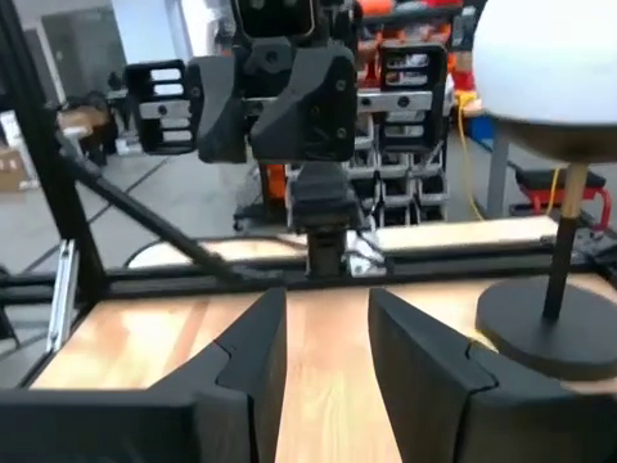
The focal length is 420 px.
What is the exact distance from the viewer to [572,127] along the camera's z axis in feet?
1.064

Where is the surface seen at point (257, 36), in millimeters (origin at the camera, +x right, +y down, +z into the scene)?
(-30, -114, 239)

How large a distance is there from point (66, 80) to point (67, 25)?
0.626 meters

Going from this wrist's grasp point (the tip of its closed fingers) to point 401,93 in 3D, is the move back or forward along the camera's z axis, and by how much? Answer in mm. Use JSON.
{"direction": "forward", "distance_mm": 124}

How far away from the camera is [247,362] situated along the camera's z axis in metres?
0.065

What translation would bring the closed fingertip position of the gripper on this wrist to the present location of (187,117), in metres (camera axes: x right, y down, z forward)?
(-0.079, -0.089, 0.142)

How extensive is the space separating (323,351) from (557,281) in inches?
10.27

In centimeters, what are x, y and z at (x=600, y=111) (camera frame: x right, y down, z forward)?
(21.0, -8.7, 30.8)

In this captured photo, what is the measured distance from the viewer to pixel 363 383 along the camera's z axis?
0.434 m

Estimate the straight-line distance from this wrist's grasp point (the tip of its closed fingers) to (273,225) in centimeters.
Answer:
257.9

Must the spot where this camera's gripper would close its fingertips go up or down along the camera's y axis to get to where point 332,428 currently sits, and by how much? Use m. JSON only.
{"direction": "down", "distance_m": 0.166}

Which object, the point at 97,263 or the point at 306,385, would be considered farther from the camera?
the point at 97,263

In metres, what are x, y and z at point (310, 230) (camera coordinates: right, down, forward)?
(0.002, -0.001, 0.577)

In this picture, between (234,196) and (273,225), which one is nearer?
(273,225)

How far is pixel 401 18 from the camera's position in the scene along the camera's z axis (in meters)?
1.840

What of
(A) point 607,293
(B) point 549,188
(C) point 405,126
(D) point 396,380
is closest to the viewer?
(D) point 396,380

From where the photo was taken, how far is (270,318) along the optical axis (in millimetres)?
84

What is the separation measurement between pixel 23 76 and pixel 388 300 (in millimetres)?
556

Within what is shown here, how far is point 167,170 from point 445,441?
14.460 ft

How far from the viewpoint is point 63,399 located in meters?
0.033

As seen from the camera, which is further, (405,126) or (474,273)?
(474,273)

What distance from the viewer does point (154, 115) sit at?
0.252 metres

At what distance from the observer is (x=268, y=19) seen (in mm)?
234

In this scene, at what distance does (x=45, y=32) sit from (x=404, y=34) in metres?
4.690

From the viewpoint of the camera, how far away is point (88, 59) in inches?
191.14

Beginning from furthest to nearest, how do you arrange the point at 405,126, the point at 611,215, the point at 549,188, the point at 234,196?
the point at 234,196 → the point at 611,215 → the point at 549,188 → the point at 405,126

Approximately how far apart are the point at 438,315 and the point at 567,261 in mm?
153
